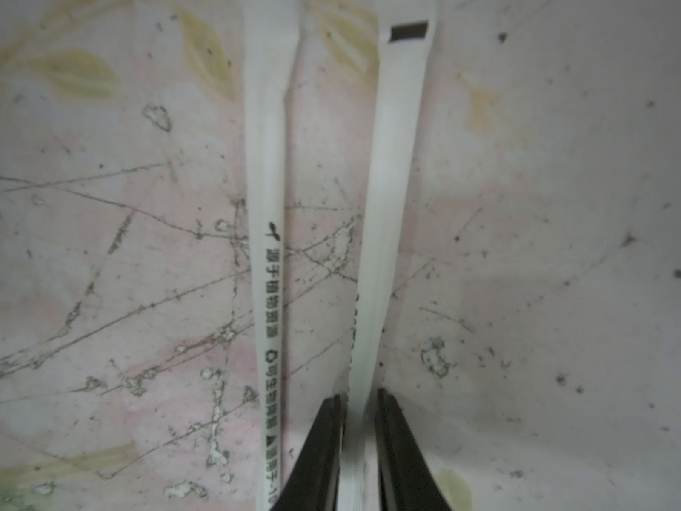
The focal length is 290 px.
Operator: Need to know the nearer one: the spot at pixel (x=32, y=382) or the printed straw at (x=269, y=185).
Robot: the printed straw at (x=269, y=185)
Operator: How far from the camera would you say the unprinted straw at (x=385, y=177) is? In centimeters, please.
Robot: 8.3 cm
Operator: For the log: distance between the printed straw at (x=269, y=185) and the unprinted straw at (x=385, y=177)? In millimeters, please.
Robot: 35 mm
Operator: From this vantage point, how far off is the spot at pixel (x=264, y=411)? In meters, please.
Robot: 0.103 m
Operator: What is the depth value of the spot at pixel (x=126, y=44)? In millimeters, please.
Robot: 89 mm
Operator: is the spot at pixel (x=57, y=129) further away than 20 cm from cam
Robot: no
